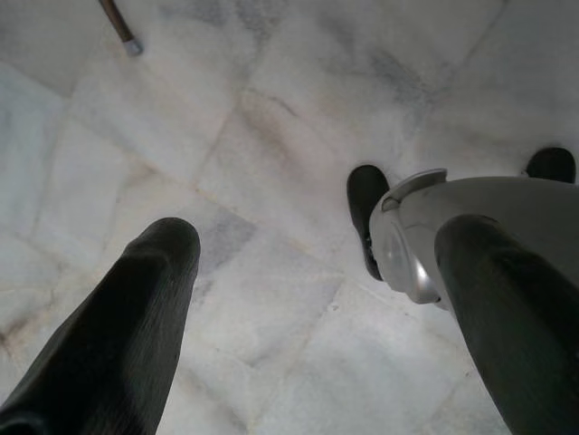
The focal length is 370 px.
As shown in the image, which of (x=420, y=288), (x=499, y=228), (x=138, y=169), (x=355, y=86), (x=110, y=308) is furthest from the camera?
(x=138, y=169)

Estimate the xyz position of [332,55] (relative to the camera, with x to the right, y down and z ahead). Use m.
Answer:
(0.064, -0.253, 0.575)

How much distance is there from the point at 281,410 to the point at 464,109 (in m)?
0.60

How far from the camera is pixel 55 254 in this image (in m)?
0.68

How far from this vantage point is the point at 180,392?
68.6 cm

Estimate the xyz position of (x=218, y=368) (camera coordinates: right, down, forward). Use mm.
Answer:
(-134, 277, 669)

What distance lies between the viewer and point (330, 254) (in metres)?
0.62

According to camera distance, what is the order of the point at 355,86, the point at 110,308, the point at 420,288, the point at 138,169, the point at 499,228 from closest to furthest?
the point at 110,308 < the point at 499,228 < the point at 420,288 < the point at 355,86 < the point at 138,169

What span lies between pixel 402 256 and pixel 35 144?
679 millimetres

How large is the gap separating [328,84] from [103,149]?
403 mm

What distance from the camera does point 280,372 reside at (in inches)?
25.75

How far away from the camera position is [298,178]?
0.61 meters

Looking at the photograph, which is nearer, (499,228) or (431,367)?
(499,228)

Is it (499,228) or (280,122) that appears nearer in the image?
(499,228)

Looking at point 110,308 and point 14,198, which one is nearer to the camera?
point 110,308

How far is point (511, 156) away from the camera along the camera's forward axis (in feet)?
1.85

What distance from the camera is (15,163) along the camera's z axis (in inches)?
26.18

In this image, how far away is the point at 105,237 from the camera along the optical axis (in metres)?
0.66

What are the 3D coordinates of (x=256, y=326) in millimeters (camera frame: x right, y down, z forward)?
(-63, 194, 650)

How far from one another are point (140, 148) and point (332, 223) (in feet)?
1.16

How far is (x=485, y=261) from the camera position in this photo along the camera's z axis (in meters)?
0.08

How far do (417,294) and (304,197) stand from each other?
1.191 ft

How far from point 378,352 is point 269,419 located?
9.32 inches
